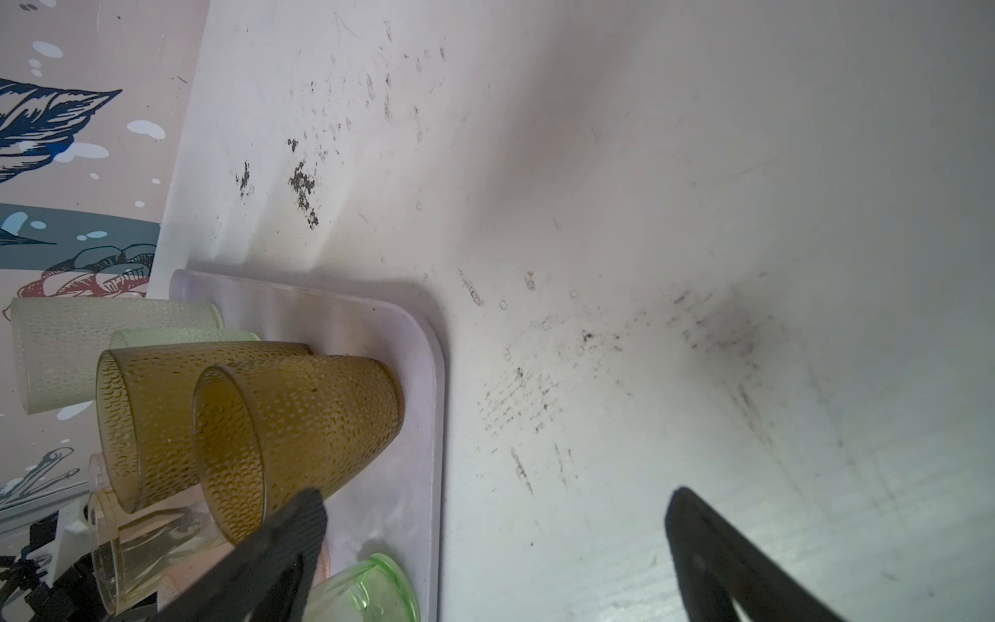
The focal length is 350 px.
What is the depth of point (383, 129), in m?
0.202
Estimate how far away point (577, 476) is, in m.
0.151
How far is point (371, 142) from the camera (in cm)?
20.8
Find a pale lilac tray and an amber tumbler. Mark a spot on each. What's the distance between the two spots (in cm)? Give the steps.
Pale lilac tray: at (385, 510), depth ≈ 22.0 cm
Amber tumbler: at (295, 420), depth ≈ 14.4 cm
Offset in the image plane ≈ 7.8 cm
Depth offset = 22.0 - 14.4 = 7.6 cm
Distance = √(offset in the image plane² + depth offset²) = √(7.8² + 7.6²) = 10.9 cm
